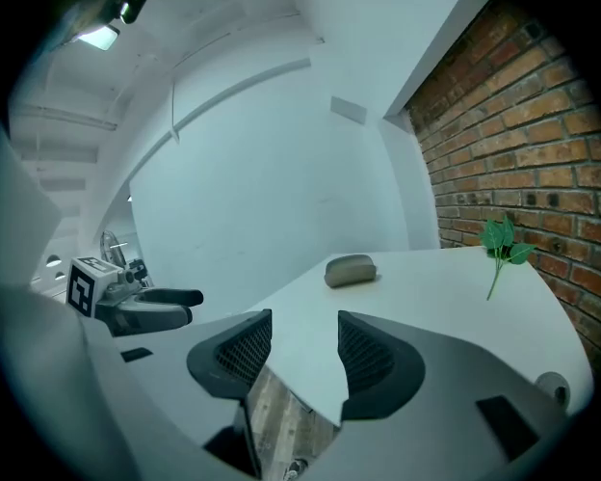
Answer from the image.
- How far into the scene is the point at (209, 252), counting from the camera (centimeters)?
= 101.5
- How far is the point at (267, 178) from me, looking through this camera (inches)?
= 33.8
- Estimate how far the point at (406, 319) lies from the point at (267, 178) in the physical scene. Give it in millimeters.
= 933
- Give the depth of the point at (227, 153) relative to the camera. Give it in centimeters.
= 85.6
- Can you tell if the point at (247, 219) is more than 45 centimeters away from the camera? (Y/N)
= Y.
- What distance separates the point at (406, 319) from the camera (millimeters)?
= 236
